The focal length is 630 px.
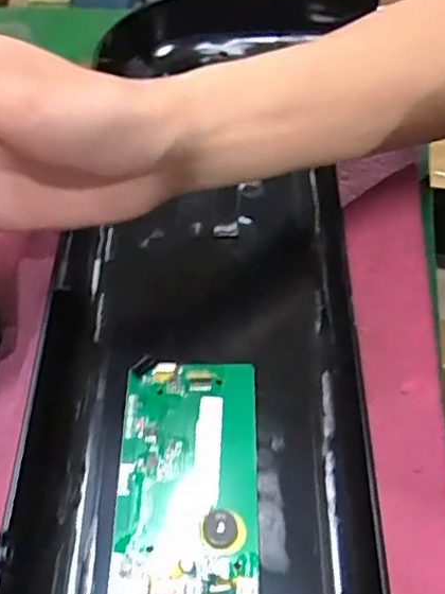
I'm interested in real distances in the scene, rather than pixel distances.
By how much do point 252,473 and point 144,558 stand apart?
58 millimetres

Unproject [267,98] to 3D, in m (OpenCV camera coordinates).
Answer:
(0.019, -0.086, 0.279)

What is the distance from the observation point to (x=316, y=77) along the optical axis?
0.29 meters

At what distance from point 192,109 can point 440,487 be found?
19.3cm

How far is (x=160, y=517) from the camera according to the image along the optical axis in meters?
0.26

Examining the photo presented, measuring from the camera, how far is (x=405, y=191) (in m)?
0.38

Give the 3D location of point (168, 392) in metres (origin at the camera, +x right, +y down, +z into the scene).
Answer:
(-0.026, 0.046, 0.295)

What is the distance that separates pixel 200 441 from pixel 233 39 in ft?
0.96

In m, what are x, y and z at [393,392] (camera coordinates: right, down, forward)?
(0.082, 0.047, 0.301)

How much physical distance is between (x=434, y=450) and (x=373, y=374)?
0.04 m

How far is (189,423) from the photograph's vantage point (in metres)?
0.29

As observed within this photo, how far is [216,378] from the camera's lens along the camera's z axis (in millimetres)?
298

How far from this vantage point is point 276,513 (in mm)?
264

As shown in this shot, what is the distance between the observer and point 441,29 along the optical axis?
310 millimetres

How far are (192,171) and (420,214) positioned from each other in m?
0.16

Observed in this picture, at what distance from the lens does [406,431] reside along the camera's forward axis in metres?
0.29

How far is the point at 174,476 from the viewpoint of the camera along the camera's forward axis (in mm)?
270
